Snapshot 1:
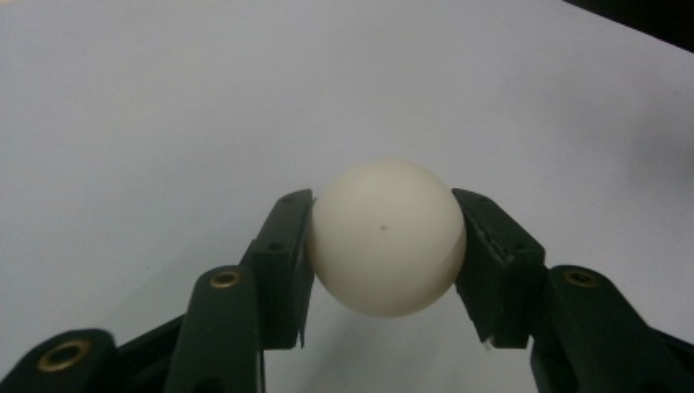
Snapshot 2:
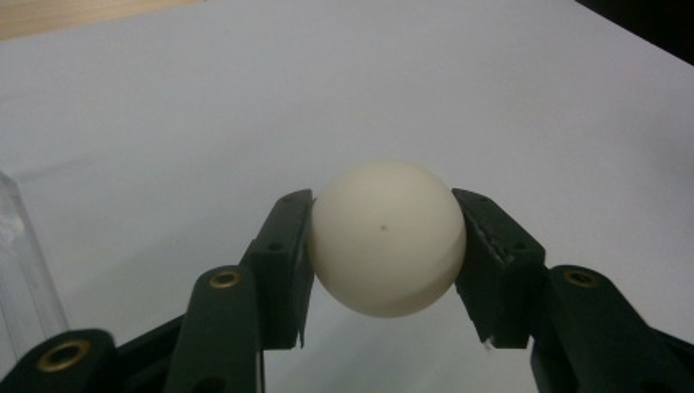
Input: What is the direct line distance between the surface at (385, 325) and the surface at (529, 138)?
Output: roughly 18.8 cm
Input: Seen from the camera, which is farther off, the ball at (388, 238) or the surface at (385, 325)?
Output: the surface at (385, 325)
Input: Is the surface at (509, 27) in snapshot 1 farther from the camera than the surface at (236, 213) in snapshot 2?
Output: yes
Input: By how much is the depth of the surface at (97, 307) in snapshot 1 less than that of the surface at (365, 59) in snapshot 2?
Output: 15.4 cm
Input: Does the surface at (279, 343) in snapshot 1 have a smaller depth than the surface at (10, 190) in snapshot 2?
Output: yes
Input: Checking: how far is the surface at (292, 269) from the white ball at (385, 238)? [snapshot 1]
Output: roughly 2.0 cm
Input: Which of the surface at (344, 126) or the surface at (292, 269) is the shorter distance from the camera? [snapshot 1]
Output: the surface at (292, 269)
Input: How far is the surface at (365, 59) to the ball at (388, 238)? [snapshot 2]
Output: roughly 25.5 cm
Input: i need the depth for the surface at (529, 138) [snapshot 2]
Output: roughly 27.0 cm
